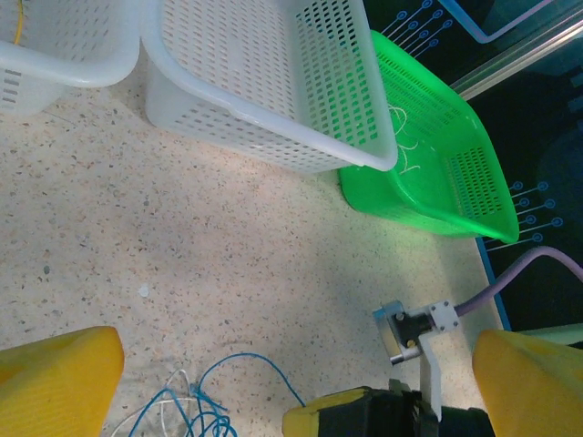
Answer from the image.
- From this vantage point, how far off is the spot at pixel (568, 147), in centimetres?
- 65.6 cm.
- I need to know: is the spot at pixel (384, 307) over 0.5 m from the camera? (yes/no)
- No.
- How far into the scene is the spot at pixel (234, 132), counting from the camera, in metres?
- 0.300 m.
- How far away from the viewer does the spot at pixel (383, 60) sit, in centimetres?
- 50.7 cm.
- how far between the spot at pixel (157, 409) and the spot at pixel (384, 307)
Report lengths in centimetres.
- 17.3 cm.
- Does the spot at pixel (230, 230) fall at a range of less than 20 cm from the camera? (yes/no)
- No.
